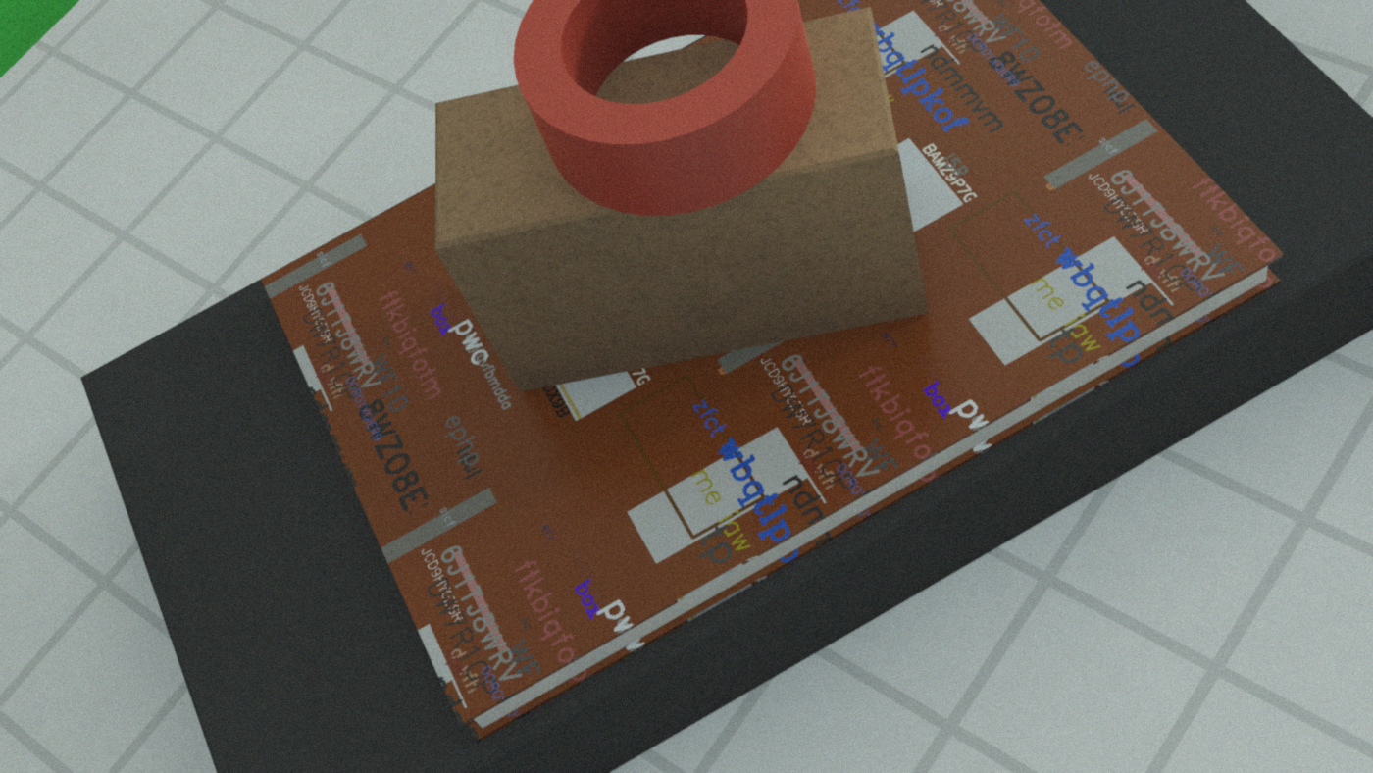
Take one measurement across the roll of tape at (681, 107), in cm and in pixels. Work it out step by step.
Physical size ≈ 4.7 cm
Opposite edges: (529, 107), (812, 107)
Size in the image = 812 - 529 = 283 px
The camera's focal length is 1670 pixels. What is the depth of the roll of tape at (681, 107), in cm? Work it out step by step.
Depth = focal length · physical size / size in the image = 1670 · 4.7 / 283 = 27.7 cm
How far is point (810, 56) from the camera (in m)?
0.285
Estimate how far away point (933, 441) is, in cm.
30.4
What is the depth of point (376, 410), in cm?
33.6
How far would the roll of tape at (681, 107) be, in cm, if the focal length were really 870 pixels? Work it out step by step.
Depth = focal length · physical size / size in the image = 870 · 4.7 / 283 = 14.4 cm
